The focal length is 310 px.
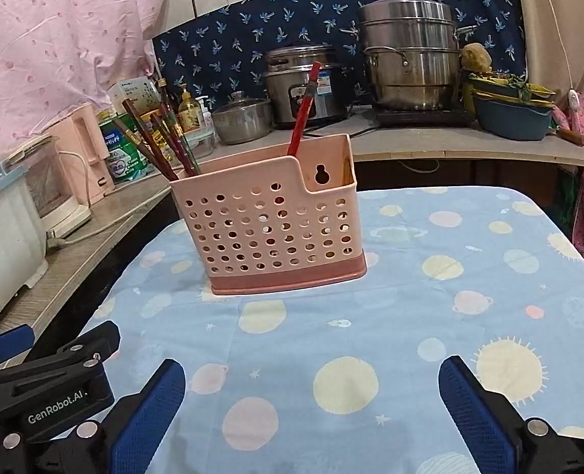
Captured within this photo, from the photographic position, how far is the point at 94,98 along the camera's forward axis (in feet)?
2.798

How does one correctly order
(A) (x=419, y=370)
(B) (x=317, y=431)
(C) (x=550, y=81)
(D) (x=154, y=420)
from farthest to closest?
(C) (x=550, y=81), (A) (x=419, y=370), (B) (x=317, y=431), (D) (x=154, y=420)

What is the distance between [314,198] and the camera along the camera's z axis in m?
0.298

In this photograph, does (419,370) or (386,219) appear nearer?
(419,370)

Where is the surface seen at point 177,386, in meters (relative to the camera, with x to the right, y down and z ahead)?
(-0.042, 0.053, 0.099)

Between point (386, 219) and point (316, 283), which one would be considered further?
point (386, 219)

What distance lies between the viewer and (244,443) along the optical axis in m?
0.199

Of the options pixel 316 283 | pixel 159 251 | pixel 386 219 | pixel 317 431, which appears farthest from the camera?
pixel 159 251

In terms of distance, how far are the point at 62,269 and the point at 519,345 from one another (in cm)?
59.8

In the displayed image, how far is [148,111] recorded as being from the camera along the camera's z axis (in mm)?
1092

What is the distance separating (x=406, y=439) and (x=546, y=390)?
0.124 metres

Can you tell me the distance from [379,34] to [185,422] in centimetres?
87.9

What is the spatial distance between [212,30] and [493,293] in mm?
1276

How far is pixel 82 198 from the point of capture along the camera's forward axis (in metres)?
0.651

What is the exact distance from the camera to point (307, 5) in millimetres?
918

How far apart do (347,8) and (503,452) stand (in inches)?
48.49

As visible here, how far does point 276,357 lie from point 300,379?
0.036 m

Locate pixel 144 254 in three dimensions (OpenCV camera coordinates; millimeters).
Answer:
(-257, 24, 508)

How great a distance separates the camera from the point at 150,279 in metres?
0.433

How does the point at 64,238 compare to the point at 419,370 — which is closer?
the point at 419,370

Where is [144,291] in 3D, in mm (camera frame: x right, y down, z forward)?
(-211, 72, 409)

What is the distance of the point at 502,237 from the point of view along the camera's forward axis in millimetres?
342

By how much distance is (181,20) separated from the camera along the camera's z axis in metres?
1.082
